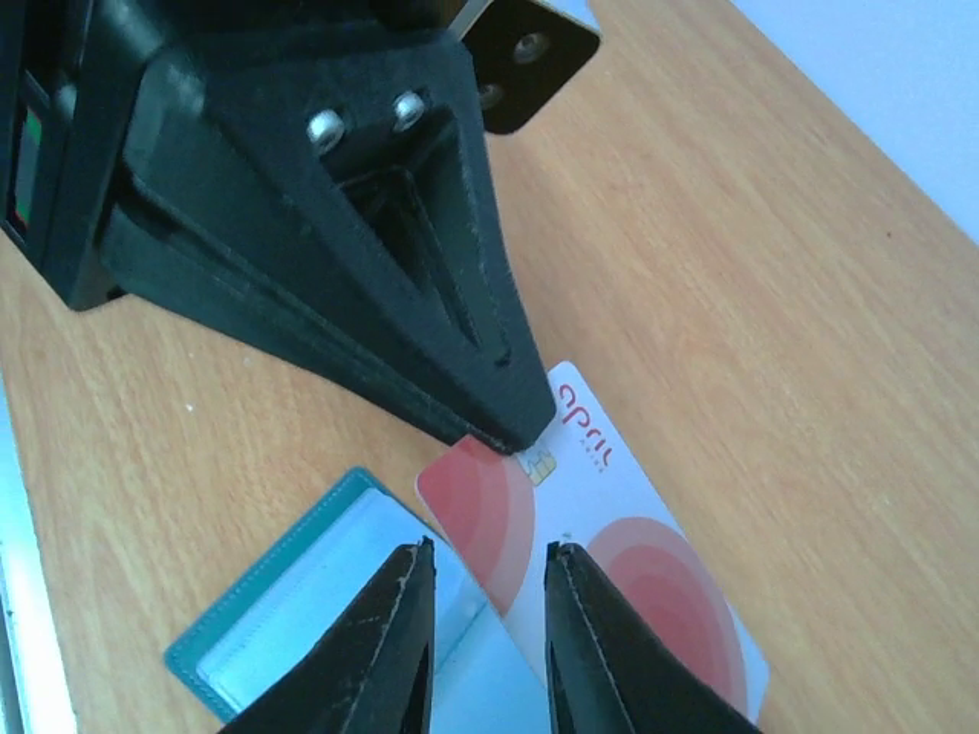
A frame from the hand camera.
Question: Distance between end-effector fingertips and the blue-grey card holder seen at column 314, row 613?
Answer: About 16.5 centimetres straight-line.

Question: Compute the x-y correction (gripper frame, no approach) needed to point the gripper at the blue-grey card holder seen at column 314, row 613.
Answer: You'd move 6.8 centimetres to the left and 11.7 centimetres down.

